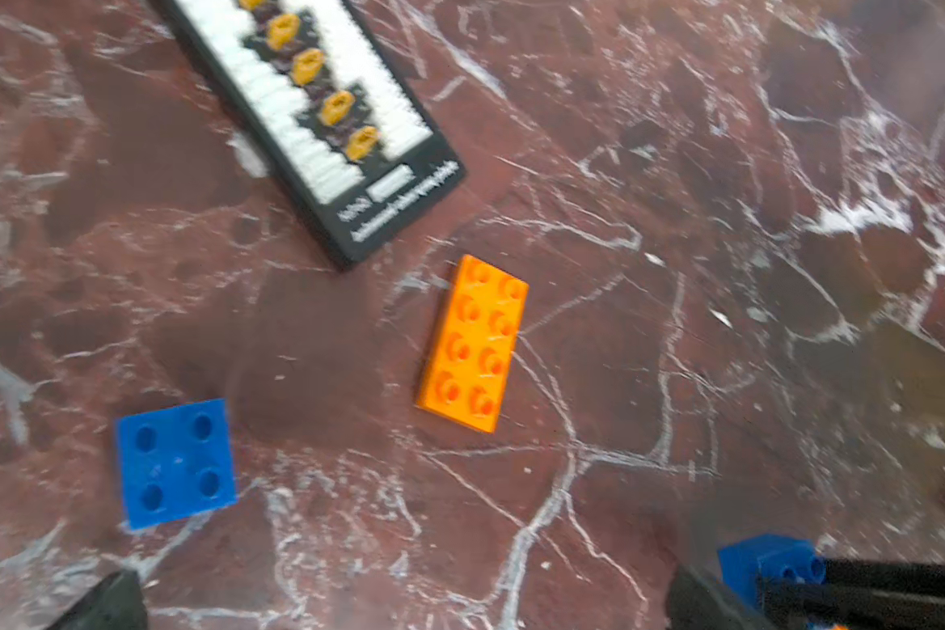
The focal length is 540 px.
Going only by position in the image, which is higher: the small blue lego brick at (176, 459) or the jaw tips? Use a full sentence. In the image, the small blue lego brick at (176, 459) appears higher than the jaw tips.
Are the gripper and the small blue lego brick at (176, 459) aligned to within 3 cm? Nope
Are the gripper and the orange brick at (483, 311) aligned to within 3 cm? Nope
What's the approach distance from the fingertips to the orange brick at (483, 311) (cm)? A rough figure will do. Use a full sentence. The forward distance from the fingertips along the tool axis to the orange brick at (483, 311) is 14 cm.
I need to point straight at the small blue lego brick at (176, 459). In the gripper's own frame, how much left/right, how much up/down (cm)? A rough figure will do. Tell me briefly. It's 7 cm to the left and 3 cm down.
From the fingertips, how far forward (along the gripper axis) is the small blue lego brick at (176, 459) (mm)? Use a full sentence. The small blue lego brick at (176, 459) lies ahead of the gripper tips, along the gripper axis, by 65 mm.
